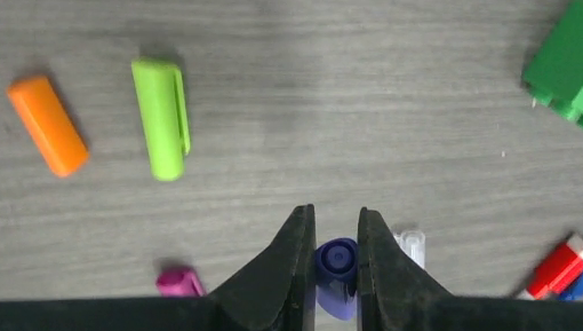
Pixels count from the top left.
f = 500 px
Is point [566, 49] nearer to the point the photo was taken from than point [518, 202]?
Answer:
Yes
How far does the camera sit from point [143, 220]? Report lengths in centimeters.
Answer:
I'd estimate 19.5cm.
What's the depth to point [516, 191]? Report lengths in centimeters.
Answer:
Point [516, 191] sits about 22.9cm away.
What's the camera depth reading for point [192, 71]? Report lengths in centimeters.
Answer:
17.1cm from the camera.
